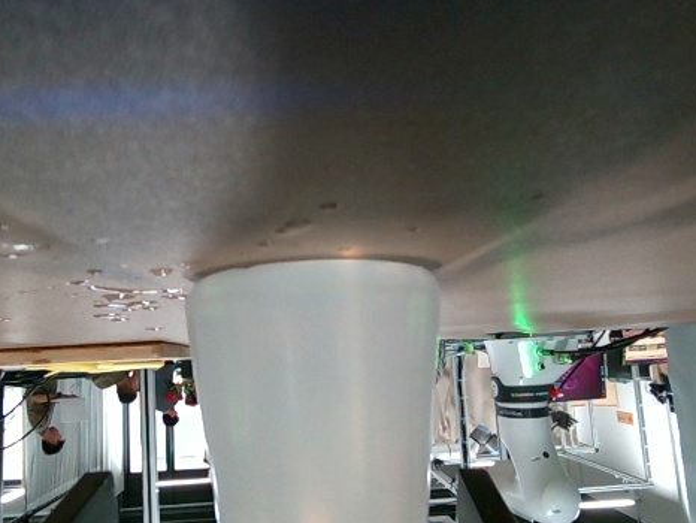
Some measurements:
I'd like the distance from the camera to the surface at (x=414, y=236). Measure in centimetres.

11.4 centimeters.

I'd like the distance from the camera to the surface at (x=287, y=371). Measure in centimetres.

13.6 centimeters.

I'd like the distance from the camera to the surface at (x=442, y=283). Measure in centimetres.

18.8 centimeters.

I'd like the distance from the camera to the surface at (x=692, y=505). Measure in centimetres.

195.9 centimeters.

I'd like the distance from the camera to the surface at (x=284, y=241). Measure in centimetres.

11.2 centimeters.

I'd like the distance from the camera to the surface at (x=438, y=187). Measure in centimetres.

8.4 centimeters.

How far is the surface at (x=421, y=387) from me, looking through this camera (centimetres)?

15.2 centimeters.

